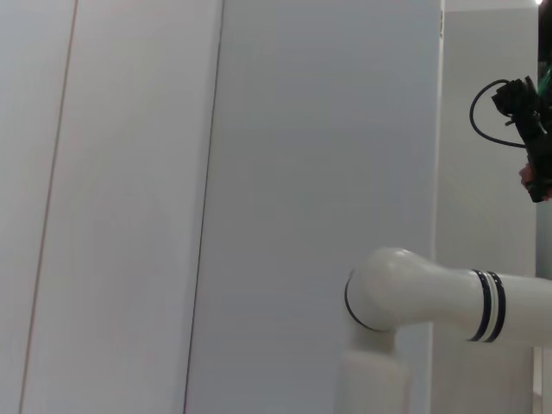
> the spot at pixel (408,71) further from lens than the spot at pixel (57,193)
Yep
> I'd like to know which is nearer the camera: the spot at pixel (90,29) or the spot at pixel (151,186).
spot at pixel (90,29)
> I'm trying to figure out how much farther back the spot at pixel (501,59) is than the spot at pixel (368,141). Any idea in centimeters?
101.6
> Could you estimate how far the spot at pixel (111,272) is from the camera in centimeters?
67.2
